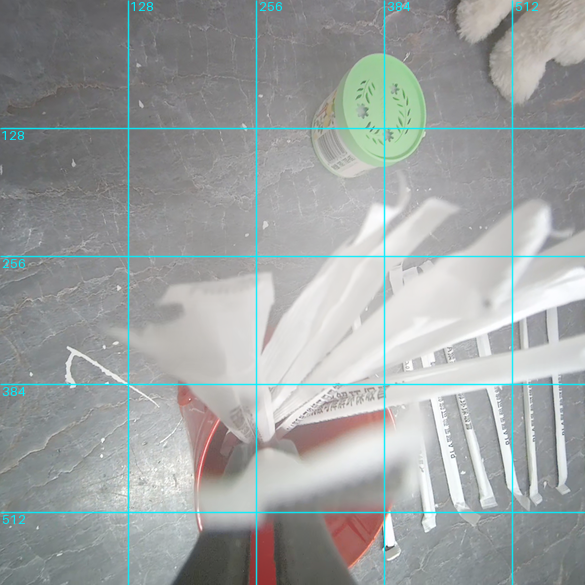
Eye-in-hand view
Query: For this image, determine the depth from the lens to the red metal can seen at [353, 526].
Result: 6 in
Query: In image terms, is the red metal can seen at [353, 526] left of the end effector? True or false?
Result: false
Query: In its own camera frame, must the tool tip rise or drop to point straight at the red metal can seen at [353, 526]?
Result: down
